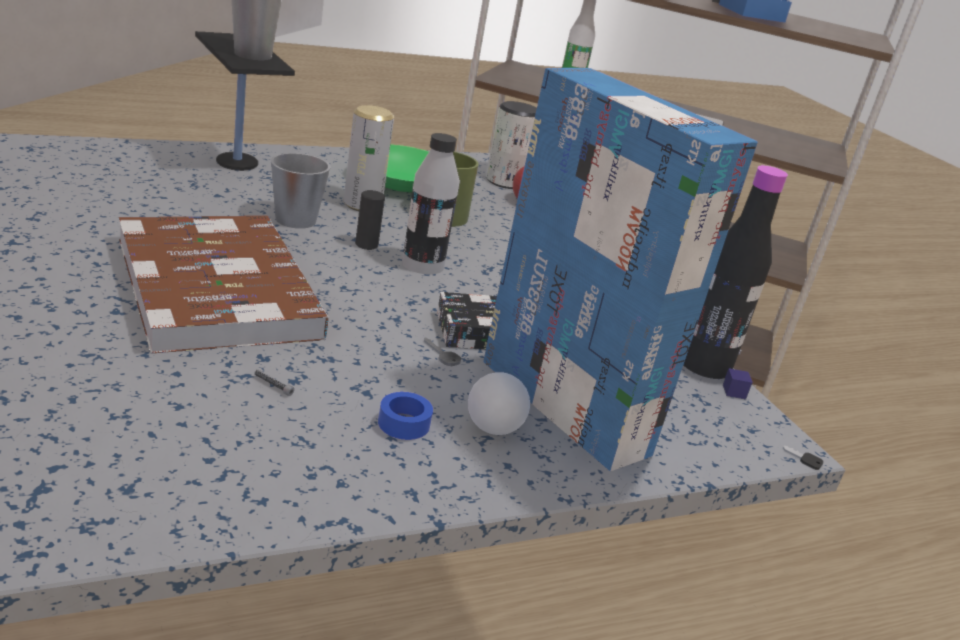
the book near (217, 283) depth estimate - 0.93m.
viewer distance to point (543, 581) - 1.81m.
camera range to the key near (806, 458) - 0.88m.
camera range to point (359, 180) - 1.20m.
closer to viewer point (253, 304) vs point (621, 353) - Point (621, 353).
less depth (point (68, 364) vs point (269, 233)) - Point (68, 364).
measured distance the key near (806, 458) to point (68, 364) - 0.69m.
point (533, 195) distance from lens - 0.83m.
